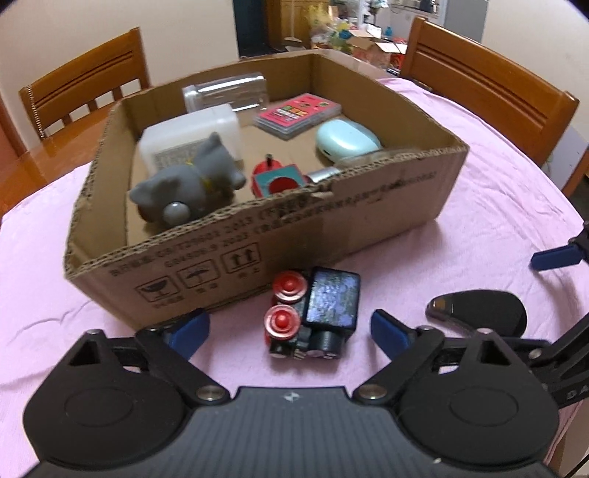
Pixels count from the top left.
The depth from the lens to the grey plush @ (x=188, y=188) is 15.7 cm.
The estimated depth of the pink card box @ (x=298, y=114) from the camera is 26.7 cm.
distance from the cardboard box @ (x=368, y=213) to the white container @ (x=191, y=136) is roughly 14.3 cm
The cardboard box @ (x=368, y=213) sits 15.6 cm from the camera.
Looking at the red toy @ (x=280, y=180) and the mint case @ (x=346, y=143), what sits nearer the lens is the red toy.
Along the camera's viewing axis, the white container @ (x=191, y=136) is 19.0 cm out.
